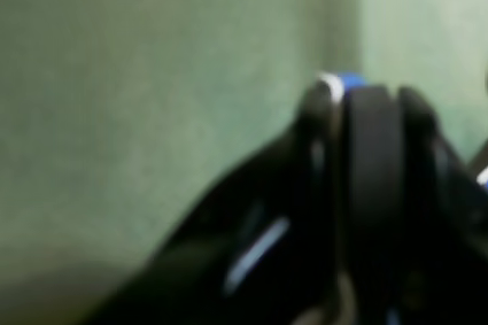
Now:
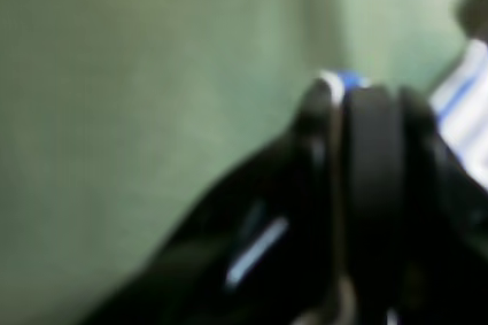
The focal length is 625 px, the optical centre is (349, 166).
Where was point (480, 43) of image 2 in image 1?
out of view
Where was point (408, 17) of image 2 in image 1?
[436, 88]
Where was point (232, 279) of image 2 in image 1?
on the gripper
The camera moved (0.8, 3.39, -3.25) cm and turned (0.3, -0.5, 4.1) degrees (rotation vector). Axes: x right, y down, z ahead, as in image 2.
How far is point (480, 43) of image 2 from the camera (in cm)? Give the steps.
Match in image 1: out of view, so can't triangulate
Depth by eye: about 28.7 cm
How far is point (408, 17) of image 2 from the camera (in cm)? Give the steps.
Match in image 1: (436, 88)
Lens distortion: small
With the camera's turn undone = (436, 88) rotated by (-0.3, 0.5, -4.1) degrees = (436, 85)
Disparity in y = 85 - 17 = 68 px
Pixels from centre = 85 - 166 = -81 px
Depth = (focal length * move down - pixels from centre * move ahead) / disparity = (625 * 3.39 - (-81) * (-3.25)) / 68 = (2118.75 - 263.25) / 68 = 1855.5 / 68 = 27.3 cm
